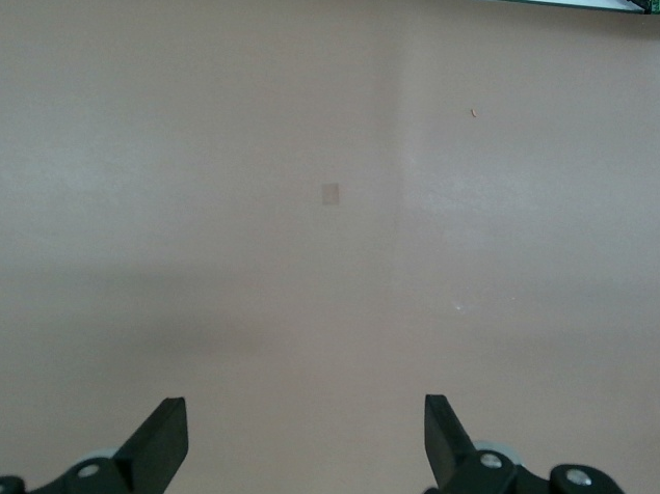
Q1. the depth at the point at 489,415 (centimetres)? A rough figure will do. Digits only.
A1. 59

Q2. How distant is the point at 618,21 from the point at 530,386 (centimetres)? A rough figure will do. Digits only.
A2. 54

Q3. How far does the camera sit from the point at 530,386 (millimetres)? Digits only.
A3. 593

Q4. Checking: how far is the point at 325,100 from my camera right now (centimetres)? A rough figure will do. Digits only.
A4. 55

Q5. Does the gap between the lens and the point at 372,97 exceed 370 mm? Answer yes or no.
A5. yes

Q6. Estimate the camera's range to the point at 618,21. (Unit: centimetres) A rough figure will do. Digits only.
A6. 56

